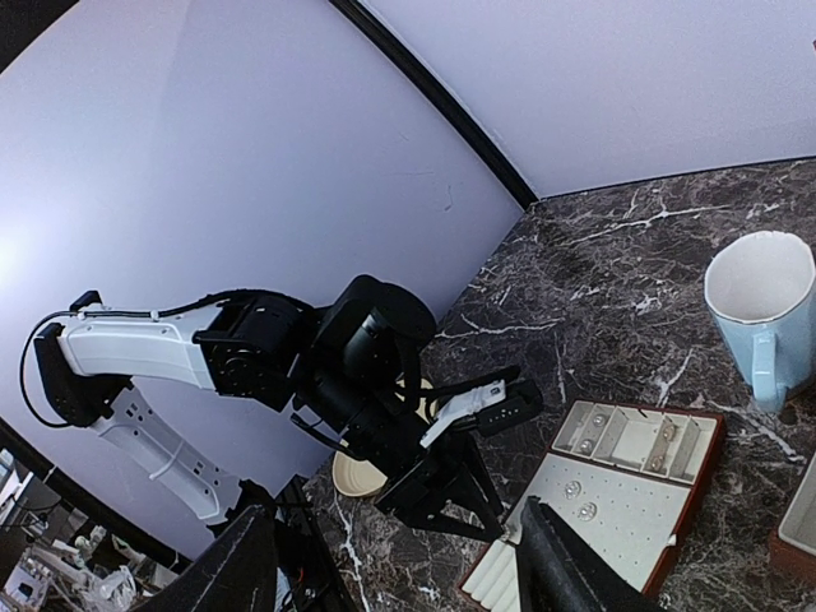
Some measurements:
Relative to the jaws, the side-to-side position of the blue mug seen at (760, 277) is 25.8cm right.
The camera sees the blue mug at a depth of 23.5cm.
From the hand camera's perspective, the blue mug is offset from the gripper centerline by 0.5cm up.
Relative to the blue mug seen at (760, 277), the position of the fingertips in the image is lower.
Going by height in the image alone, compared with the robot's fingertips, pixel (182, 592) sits lower.
